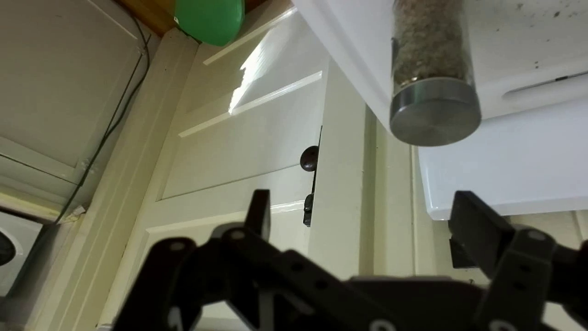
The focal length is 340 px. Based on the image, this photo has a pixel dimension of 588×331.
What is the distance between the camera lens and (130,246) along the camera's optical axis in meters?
1.116

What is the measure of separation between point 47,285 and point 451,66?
133.6 cm

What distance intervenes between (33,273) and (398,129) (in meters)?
1.405

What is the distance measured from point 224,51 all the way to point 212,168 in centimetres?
57.1

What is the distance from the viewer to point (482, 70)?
257 mm

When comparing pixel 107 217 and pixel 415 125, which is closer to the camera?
pixel 415 125

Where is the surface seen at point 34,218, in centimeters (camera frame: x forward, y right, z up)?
(118.4, -92.0, -18.1)

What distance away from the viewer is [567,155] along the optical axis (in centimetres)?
30.4

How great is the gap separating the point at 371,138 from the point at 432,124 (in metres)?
0.352

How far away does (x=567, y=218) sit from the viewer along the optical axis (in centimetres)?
34.4

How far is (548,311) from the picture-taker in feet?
1.015

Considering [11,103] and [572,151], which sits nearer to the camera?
[572,151]

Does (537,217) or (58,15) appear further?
(58,15)

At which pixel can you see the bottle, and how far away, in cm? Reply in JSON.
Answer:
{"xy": [432, 46], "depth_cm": 17.2}

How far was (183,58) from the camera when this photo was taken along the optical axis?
150.9cm

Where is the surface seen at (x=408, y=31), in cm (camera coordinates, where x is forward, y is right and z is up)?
(18.5, 6.2, 7.4)

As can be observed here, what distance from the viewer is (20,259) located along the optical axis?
112.7 centimetres

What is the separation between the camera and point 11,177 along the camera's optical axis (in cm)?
104.3
